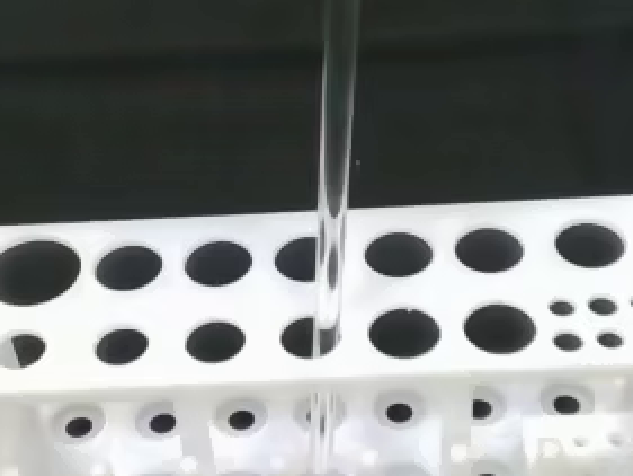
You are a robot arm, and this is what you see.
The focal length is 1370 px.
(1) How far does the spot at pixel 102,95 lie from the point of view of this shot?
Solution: around 63.2 cm
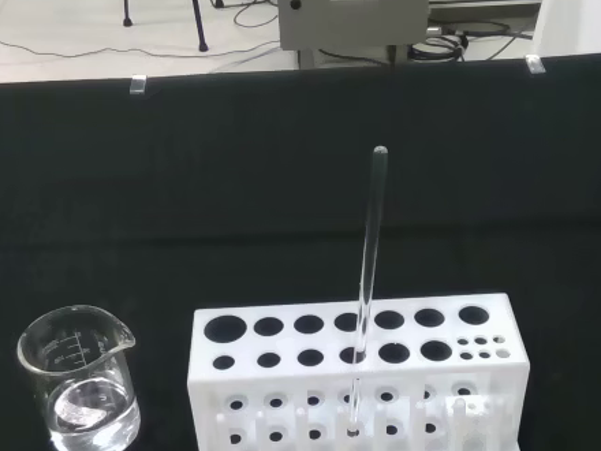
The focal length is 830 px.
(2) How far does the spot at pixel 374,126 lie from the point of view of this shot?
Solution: around 96.6 cm
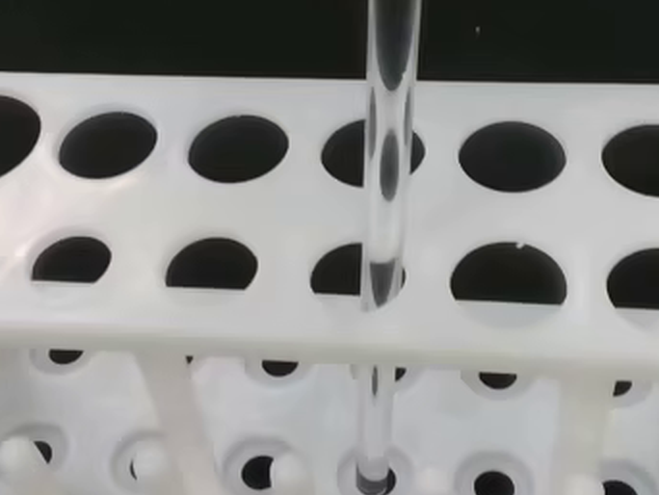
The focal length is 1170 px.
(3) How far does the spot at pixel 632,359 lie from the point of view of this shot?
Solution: around 20.6 cm
